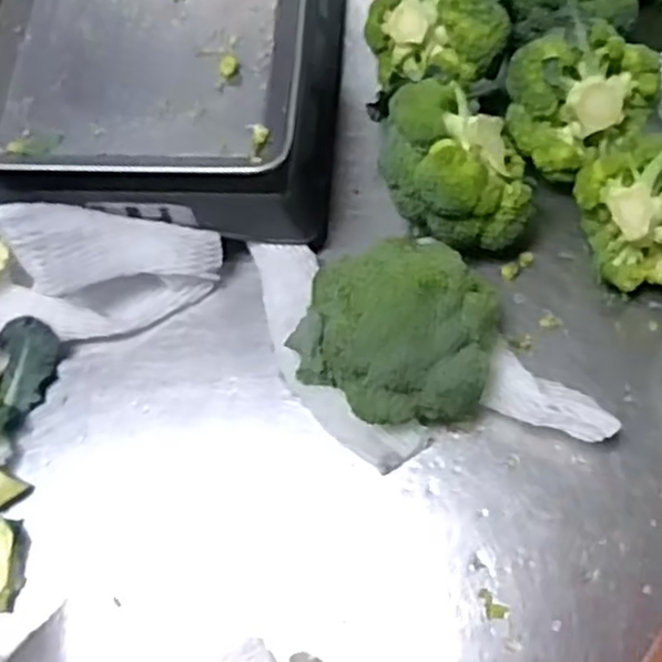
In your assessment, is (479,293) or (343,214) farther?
(343,214)

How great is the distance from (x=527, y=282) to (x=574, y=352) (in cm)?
7.0

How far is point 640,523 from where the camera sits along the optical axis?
0.549 meters

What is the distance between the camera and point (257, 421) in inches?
24.11

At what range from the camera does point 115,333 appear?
0.660m

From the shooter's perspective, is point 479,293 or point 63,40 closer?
point 479,293

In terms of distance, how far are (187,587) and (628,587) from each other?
1.012 feet

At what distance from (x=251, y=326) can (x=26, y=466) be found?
193mm

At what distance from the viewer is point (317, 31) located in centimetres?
66.9

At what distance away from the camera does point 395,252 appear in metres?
0.555

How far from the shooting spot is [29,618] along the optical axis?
590 mm

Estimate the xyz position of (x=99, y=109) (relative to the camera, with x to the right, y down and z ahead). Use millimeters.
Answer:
(-168, -166, 621)

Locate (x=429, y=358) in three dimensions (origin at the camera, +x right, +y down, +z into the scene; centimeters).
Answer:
(6.8, 1.8, 53.3)

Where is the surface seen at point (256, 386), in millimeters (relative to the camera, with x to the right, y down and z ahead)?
(-54, 42, 629)

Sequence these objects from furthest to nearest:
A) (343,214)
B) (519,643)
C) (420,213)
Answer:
1. (343,214)
2. (420,213)
3. (519,643)

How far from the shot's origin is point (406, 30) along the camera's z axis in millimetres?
637

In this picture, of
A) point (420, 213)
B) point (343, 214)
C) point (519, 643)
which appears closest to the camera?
point (519, 643)

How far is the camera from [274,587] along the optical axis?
0.578 meters

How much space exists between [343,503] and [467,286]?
18.1cm

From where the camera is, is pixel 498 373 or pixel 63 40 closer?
pixel 498 373

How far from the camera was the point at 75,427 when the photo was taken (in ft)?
2.119

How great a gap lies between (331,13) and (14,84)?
0.864ft

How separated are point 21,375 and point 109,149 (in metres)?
0.185
